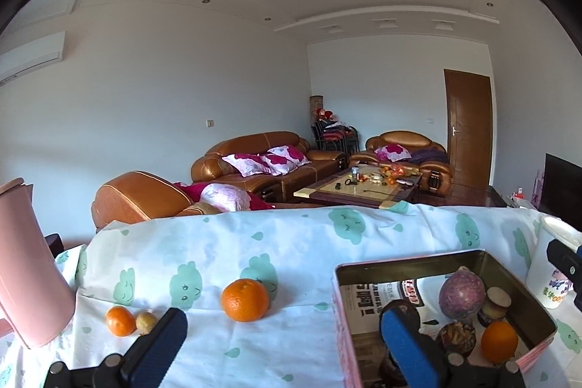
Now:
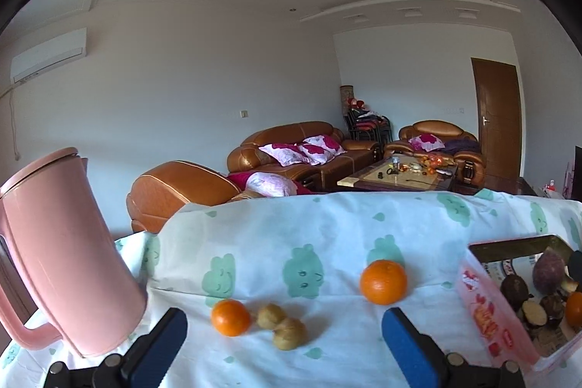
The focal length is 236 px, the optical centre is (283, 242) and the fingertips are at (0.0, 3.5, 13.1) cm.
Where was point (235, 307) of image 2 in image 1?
[122, 312]
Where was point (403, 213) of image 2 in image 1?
[283, 231]
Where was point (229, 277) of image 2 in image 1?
[131, 288]
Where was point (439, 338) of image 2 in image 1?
[286, 361]
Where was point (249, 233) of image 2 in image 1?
[148, 250]
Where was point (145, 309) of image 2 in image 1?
[74, 311]
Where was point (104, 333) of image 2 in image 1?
[43, 329]
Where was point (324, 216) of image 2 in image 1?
[209, 236]
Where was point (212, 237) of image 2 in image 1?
[122, 253]
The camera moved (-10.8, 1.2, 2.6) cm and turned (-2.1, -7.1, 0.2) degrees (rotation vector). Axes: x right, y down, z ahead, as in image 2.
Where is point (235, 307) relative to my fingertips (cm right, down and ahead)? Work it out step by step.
Match in image 1: (122, 312)
Lens distortion: too large to triangulate
Estimated depth ≈ 20.1 cm
Right of the camera ≈ -4.2 cm
Down from the camera ≈ 5.7 cm
Offset = (right, down, depth) − fingertips = (-4.2, 5.7, 20.1) − (0.0, 3.5, 13.1) = (-4.2, 2.2, 7.0) cm
If I closed now, would that point be between the fingertips? no
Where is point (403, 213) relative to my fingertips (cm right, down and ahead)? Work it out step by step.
Match in image 1: (283, 231)
Lens distortion: too large to triangulate
Estimated depth ≈ 25.3 cm
Right of the camera ≈ 14.2 cm
Down from the camera ≈ -3.6 cm
Offset = (right, down, depth) − fingertips = (14.2, -3.6, 25.3) − (0.0, 3.5, 13.1) = (14.2, -7.1, 12.2) cm
If I closed now, would that point be between the fingertips? no
